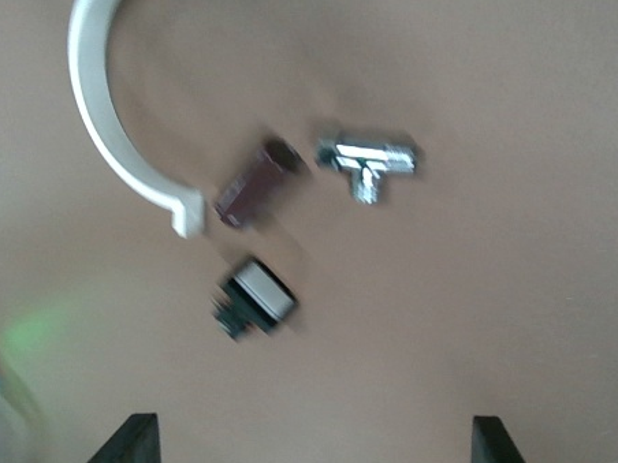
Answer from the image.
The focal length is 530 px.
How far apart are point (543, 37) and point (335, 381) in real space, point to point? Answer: 27.3 cm
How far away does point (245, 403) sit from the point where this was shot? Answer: 44.8 cm
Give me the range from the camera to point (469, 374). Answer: 35.4 cm
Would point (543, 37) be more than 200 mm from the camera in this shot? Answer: Yes
